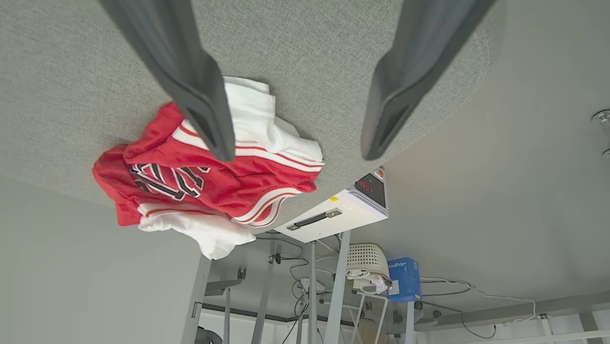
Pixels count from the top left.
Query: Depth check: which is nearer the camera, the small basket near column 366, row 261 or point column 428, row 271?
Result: The small basket near column 366, row 261 is nearer.
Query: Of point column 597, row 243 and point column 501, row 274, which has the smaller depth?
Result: Pretty sure it's point column 597, row 243.
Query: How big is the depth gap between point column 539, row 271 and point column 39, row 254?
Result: The gap is 1.31 m.
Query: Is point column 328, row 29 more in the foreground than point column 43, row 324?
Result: yes
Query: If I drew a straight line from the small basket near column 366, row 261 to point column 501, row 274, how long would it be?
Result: Just about 1.11 m.
